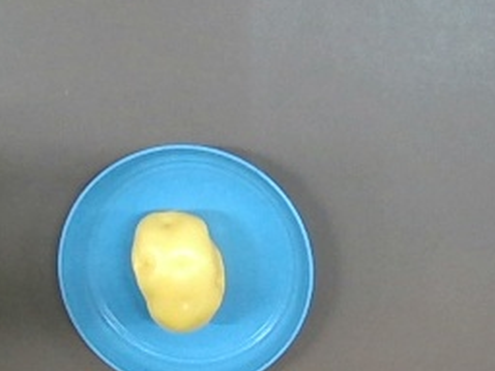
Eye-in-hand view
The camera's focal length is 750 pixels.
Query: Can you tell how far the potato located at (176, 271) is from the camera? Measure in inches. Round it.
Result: Estimated at 21 in.
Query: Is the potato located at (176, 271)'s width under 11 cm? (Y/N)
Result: Y.
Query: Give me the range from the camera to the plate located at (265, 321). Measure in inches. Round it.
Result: Close to 24 in.
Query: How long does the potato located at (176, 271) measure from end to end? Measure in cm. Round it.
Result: Approximately 9 cm.
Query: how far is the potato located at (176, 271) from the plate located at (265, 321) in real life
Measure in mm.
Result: Approximately 96 mm.
